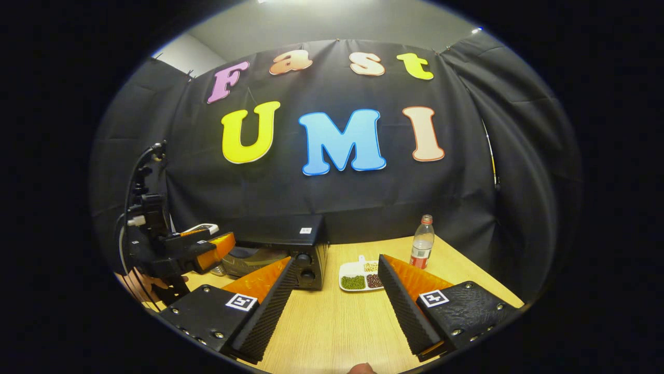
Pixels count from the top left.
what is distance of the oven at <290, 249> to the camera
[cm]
36.6 cm

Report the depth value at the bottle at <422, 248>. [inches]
15.3 in

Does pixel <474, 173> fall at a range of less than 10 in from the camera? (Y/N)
N

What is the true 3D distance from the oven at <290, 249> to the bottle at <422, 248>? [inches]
13.7 in

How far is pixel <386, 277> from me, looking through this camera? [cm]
11.3 cm

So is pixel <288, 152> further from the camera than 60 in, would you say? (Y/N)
N

